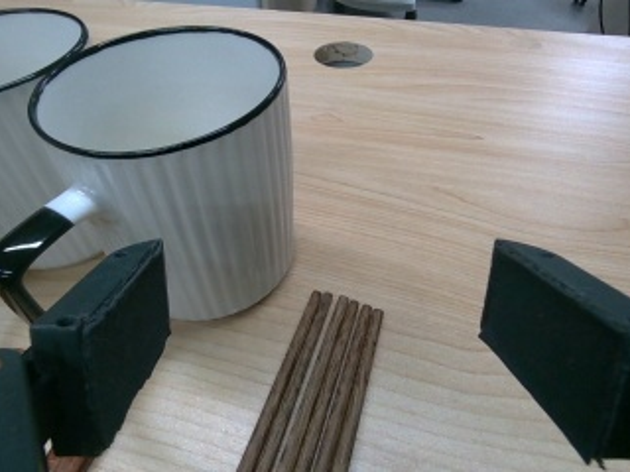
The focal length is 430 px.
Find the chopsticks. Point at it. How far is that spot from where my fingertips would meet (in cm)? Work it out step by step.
Where the fingertips would meet: at (322, 260), depth ≈ 11.2 cm
Chopsticks: at (315, 392), depth ≈ 16.3 cm
Ahead = object depth - fingertip depth = 16.3 - 11.2 = 5.1 cm
Right of the fingertips ≈ 0.2 cm
Down from the fingertips ≈ 5.3 cm
Straight-line distance = sqrt(ahead^2 + right^2 + down^2) = sqrt(5.1^2 + 0.2^2 + 5.3^2) = 7.4 cm
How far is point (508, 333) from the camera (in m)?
0.087
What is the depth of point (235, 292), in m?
0.175
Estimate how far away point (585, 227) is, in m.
0.219
